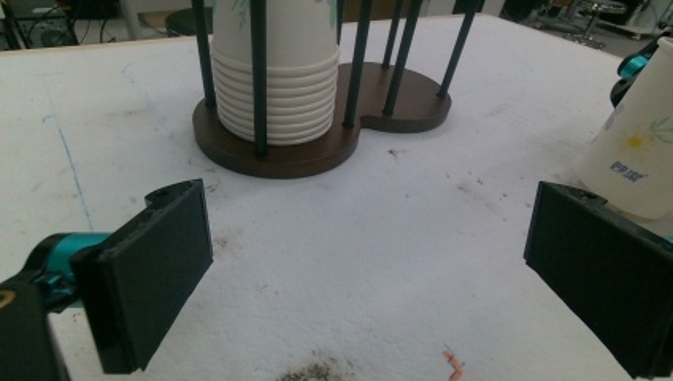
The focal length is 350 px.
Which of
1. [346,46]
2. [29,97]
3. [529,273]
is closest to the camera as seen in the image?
[529,273]

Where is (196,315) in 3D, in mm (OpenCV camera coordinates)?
(-52, 46, 127)

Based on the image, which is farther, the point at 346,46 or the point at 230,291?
the point at 346,46

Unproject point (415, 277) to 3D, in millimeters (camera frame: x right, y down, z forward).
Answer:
(35, 39, 153)

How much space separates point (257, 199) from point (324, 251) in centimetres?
4.7

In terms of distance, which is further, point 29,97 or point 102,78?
point 102,78

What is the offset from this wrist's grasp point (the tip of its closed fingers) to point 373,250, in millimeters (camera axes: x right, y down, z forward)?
(8, 21, 49)

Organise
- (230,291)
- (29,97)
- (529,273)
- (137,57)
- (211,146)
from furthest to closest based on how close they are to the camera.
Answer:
(137,57), (29,97), (211,146), (529,273), (230,291)

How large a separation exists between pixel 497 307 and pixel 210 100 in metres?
0.20

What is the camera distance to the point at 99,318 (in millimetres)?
57

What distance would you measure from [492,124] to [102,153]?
275 mm

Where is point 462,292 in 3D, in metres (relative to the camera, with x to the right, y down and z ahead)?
(0.055, 0.045, 0.149)

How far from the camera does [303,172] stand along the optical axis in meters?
0.20

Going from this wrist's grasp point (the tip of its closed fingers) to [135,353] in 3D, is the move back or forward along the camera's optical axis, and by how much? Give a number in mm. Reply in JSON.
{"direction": "back", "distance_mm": 53}

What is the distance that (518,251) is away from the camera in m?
0.17

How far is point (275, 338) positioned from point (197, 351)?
2.6 cm

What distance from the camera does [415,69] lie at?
0.36 meters

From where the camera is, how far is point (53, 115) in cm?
21.5

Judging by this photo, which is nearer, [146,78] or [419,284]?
[419,284]

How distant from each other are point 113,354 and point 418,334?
4.12 inches

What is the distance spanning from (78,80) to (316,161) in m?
0.20

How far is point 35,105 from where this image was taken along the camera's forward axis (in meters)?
0.22

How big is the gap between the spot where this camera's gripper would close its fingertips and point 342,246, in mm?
52

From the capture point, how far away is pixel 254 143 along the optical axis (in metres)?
0.19

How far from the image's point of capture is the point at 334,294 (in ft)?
0.46

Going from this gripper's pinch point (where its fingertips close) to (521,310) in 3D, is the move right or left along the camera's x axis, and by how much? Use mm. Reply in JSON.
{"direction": "right", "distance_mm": 69}

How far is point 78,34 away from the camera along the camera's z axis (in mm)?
1898
